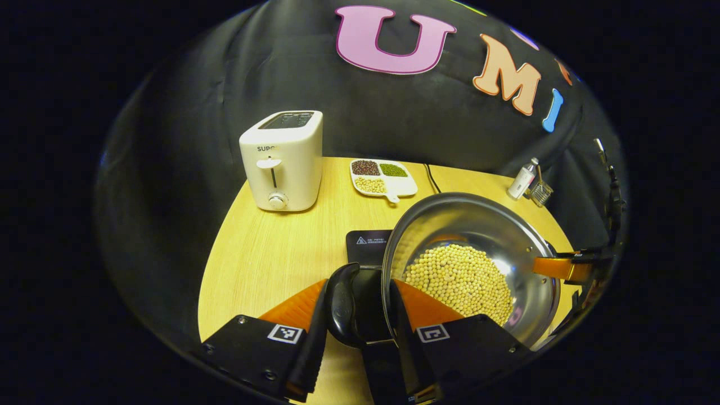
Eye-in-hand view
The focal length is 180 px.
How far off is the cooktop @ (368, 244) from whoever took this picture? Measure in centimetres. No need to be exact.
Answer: 22 centimetres
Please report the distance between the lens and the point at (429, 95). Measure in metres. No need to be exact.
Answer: 0.35 metres
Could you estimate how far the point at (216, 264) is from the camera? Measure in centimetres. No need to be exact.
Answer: 20 centimetres
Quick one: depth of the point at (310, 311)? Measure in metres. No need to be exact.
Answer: 0.09 metres
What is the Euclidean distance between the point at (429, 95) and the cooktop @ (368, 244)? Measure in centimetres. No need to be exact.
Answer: 43 centimetres
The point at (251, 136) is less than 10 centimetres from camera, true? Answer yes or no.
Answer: no
